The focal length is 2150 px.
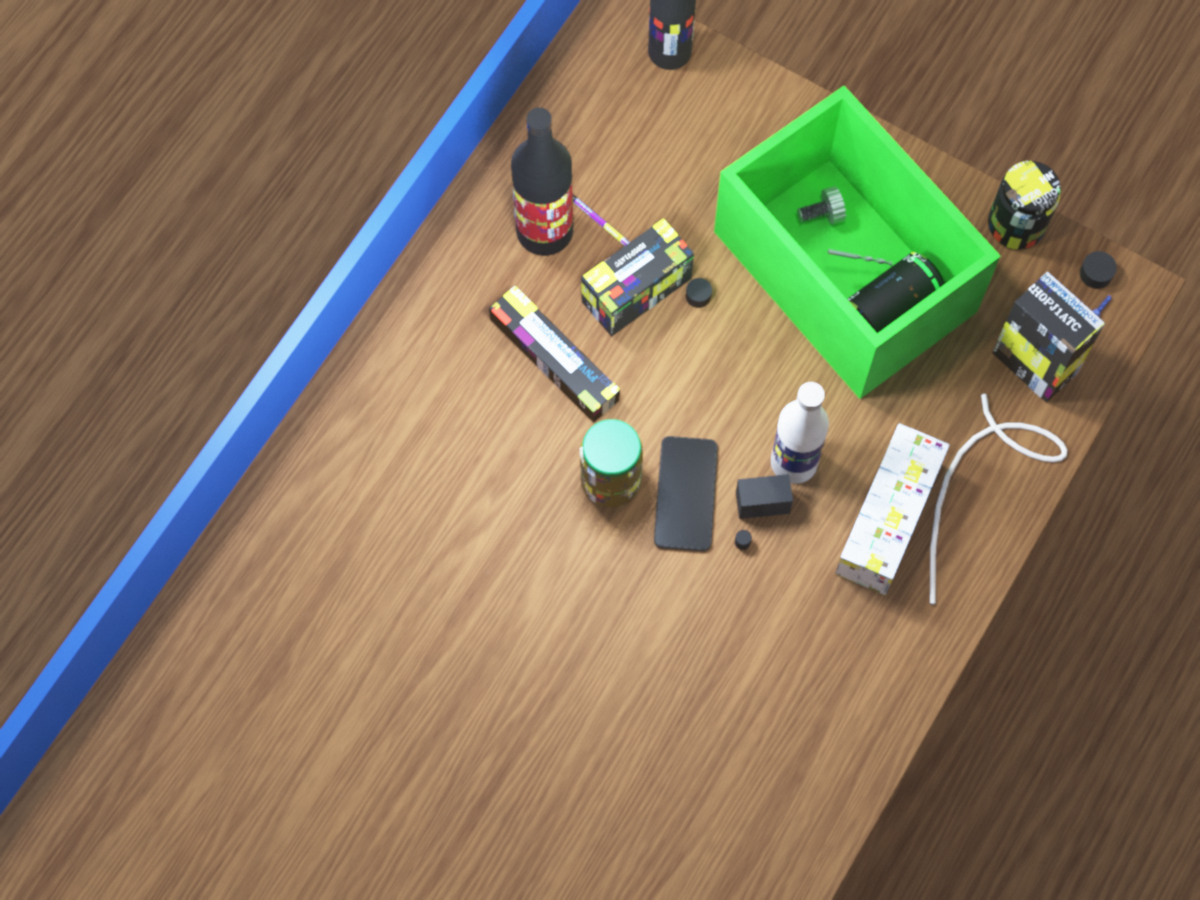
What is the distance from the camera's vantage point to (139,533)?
11.206 ft

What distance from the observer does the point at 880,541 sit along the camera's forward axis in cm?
262.2

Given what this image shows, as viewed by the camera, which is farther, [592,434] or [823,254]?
[823,254]

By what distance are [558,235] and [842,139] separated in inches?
15.37

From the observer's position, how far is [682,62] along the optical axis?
9.578ft

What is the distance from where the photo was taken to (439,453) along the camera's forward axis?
107.75 inches

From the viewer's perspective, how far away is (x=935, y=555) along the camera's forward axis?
2686mm

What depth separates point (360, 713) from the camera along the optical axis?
2621 millimetres

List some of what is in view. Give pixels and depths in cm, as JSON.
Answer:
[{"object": "box", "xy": [892, 509], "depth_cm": 263.7}, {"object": "bottle", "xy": [542, 188], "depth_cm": 265.5}]

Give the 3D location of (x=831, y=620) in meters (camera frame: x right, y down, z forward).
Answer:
(0.286, 0.211, 2.662)

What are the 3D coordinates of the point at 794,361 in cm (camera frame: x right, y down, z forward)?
(25.1, -11.4, 278.1)

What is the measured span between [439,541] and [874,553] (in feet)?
1.774

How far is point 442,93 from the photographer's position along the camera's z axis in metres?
3.689

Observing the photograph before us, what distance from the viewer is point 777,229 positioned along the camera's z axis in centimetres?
265.8

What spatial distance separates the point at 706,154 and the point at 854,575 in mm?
621

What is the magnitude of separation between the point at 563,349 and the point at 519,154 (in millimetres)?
260

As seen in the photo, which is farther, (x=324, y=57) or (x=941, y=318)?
(x=324, y=57)

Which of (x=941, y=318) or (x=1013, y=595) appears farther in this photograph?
(x=1013, y=595)
